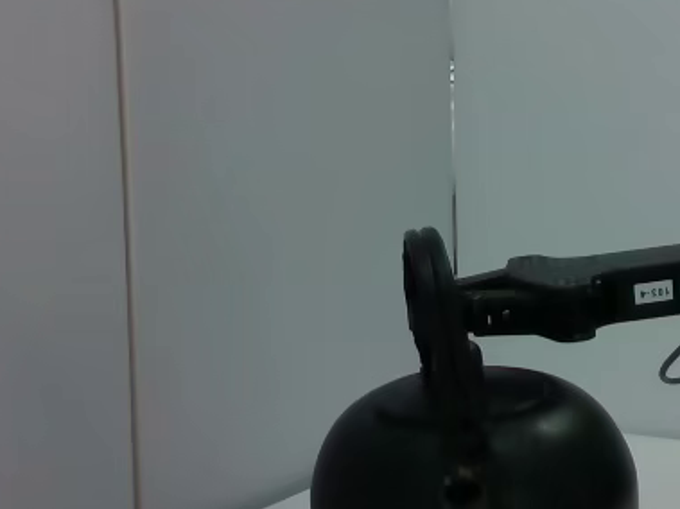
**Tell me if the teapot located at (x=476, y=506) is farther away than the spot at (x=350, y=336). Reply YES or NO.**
NO

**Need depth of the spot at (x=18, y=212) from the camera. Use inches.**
22.3 inches

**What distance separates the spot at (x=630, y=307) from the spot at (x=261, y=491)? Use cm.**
33.9 centimeters

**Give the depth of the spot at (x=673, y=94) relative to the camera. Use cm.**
84.6 centimeters

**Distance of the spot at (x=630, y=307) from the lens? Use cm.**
48.4 centimeters

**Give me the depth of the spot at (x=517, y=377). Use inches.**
17.4 inches

